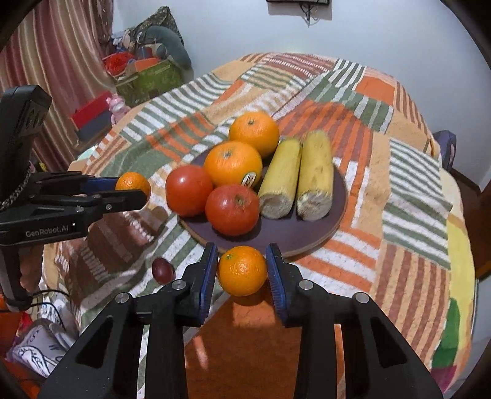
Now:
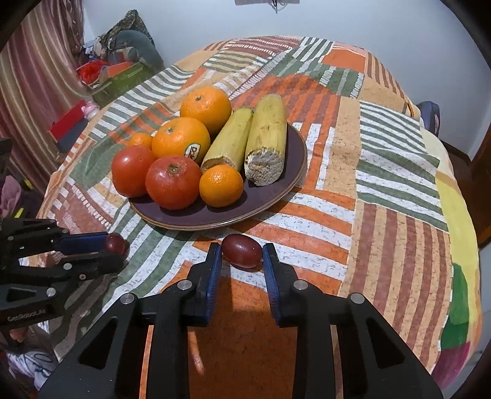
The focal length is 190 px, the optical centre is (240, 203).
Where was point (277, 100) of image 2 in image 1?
[326, 139]
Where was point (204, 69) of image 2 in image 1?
[241, 82]
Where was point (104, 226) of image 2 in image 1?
[146, 239]
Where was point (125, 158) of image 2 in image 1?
[181, 178]
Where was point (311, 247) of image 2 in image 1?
[345, 279]
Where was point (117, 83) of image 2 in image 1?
[144, 78]
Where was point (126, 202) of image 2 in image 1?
[173, 216]
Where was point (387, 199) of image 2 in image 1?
[406, 239]
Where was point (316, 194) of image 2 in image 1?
[352, 232]
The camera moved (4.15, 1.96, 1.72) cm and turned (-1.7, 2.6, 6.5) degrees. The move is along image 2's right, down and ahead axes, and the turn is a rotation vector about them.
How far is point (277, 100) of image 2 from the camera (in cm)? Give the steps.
In image 1: (326, 139)
Lens distortion: too large to triangulate
Depth by eye ≈ 18.4 cm
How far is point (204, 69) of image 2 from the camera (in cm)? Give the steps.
In image 1: (241, 82)
Lens distortion: too large to triangulate
Depth by eye ≈ 39.2 cm
